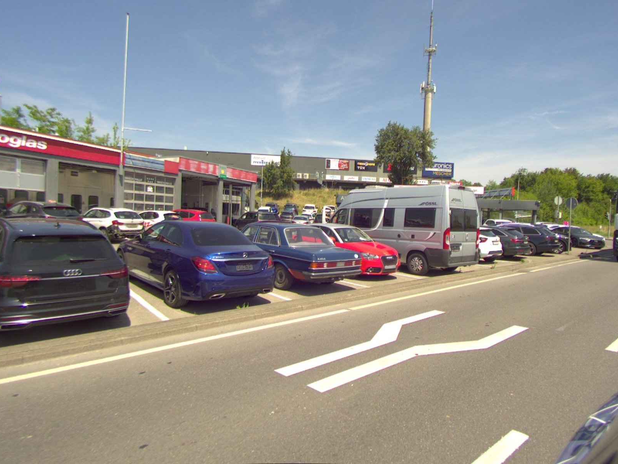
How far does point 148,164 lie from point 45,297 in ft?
67.6

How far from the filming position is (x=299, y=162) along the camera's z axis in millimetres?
79055

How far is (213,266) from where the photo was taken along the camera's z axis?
20.4ft

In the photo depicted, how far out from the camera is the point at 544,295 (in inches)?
337

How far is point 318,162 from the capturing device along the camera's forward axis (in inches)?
3136

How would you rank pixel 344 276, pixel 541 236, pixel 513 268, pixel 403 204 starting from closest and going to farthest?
pixel 344 276 < pixel 403 204 < pixel 513 268 < pixel 541 236

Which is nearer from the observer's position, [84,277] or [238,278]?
[84,277]

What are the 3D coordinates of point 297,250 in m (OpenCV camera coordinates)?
(-0.25, 0.38, 8.26)

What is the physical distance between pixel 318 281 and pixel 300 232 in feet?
7.63

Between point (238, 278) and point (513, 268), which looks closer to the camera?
point (238, 278)

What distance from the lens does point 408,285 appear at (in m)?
9.06

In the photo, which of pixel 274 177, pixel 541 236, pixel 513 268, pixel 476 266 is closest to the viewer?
pixel 513 268

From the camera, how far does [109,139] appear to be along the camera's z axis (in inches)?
1602

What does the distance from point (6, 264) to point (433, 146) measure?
216 ft

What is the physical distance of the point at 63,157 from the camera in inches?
732

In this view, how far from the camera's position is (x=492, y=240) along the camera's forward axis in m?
15.4

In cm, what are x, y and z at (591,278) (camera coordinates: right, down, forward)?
(821, 129, 1151)

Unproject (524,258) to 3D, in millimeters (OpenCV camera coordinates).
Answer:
(9389, 1088, 17129)

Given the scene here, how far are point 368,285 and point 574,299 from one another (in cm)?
429

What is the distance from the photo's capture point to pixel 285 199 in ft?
222

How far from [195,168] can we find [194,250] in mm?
22005

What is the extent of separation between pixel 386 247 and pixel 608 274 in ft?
24.7

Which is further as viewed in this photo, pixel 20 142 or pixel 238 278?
pixel 20 142
